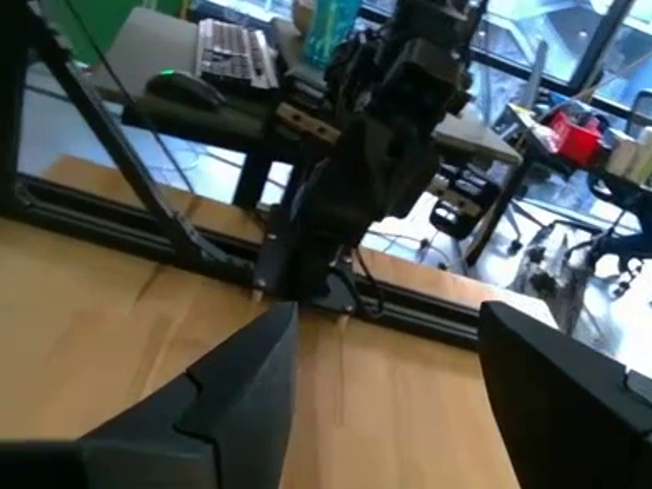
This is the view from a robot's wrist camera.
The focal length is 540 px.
pixel x=262, y=424 observed depth: 7.7cm.
more distant: pixel x=637, y=156 or pixel x=94, y=326: Pixel x=637, y=156.
range to pixel x=407, y=444: 51.9cm.
pixel x=637, y=156–pixel x=95, y=97 distance: 212.9cm.
point-to-point distance pixel x=521, y=27–pixel x=576, y=2: 34.6cm.
nearest pick (pixel x=95, y=97, pixel x=576, y=2): Pixel x=95, y=97.
camera depth of pixel x=521, y=27: 321.0cm.
